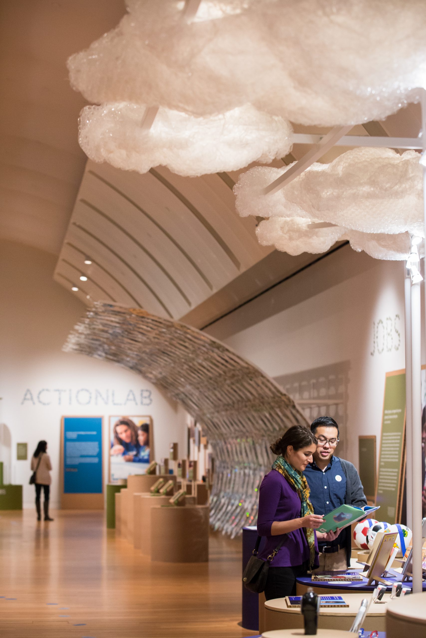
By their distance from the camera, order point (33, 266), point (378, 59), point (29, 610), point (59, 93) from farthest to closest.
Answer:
1. point (33, 266)
2. point (59, 93)
3. point (29, 610)
4. point (378, 59)

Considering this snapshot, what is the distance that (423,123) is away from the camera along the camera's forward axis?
3.17 metres

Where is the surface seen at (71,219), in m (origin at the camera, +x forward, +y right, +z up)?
(16.81, -3.00, 2.12)

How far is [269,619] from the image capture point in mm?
3744

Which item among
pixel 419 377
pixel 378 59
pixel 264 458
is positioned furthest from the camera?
pixel 264 458

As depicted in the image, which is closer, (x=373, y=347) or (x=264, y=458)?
(x=373, y=347)

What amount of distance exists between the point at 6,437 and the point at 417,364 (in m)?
20.7

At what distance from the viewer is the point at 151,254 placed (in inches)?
603

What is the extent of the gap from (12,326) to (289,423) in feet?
45.4

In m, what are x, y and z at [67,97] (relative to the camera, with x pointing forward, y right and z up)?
(11.22, -2.07, 3.15)

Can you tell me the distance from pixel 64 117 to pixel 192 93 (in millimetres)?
9749

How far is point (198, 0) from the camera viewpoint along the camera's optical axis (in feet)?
8.23

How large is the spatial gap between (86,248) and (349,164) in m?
15.0

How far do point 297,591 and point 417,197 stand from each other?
2208mm

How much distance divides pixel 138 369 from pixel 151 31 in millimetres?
14659

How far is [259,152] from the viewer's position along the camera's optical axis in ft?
11.8

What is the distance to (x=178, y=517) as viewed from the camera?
10.4 meters

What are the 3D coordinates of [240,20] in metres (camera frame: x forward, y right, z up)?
(2.59, 0.09, 0.98)

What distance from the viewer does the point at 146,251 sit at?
50.6 ft

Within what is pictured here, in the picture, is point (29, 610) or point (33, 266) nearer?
point (29, 610)

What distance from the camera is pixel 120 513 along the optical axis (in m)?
15.1

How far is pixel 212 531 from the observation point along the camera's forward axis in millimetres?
14570

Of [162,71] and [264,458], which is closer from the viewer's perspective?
[162,71]
